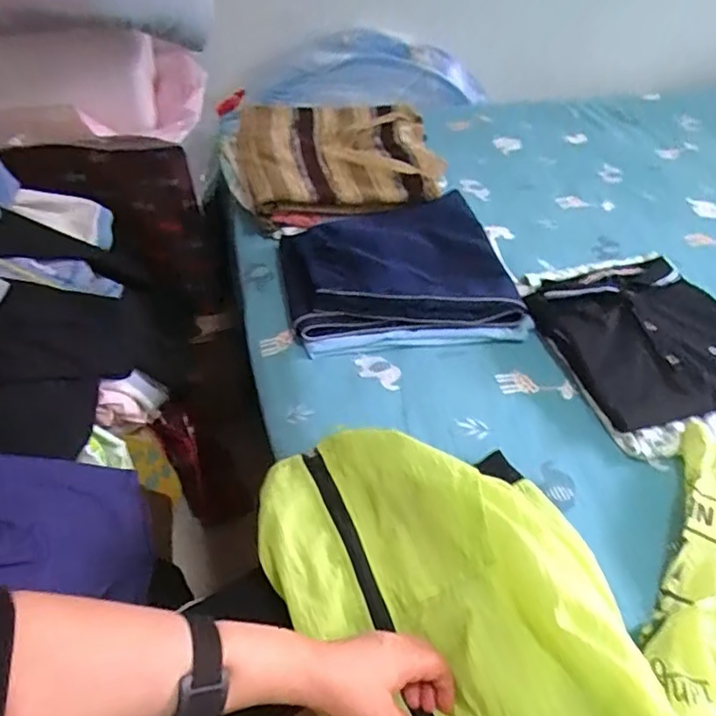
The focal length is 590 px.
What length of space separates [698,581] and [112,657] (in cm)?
49.2

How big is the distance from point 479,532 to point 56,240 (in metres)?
0.598

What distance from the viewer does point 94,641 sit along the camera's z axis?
1.146 ft

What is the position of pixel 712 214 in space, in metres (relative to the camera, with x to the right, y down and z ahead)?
(0.590, -0.239, 0.979)

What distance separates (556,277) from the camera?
32.61 inches

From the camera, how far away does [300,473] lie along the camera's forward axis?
1.973ft

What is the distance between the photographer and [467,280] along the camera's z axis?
34.19 inches

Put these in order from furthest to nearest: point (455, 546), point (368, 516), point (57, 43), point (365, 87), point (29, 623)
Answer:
point (365, 87) > point (57, 43) > point (368, 516) > point (455, 546) > point (29, 623)

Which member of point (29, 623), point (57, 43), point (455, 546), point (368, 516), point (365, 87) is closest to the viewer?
point (29, 623)

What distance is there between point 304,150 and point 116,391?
0.450m

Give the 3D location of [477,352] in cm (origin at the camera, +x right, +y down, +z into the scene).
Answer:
(15.2, -0.7, 74.7)

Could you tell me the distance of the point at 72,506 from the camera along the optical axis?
23.63 inches

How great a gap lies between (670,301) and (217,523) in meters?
0.900

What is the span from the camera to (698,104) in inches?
49.57

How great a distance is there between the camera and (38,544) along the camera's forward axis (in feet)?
1.853

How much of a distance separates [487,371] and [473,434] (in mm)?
108

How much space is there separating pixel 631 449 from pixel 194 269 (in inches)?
27.97

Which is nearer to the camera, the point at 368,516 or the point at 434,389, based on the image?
the point at 368,516

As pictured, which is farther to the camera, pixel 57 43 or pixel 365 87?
pixel 365 87

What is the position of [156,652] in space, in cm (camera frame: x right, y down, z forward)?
(-12.5, 18.2, 36.4)

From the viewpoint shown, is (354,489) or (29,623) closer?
(29,623)

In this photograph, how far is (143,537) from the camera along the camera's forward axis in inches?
24.58

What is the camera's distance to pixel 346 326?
75.0 centimetres
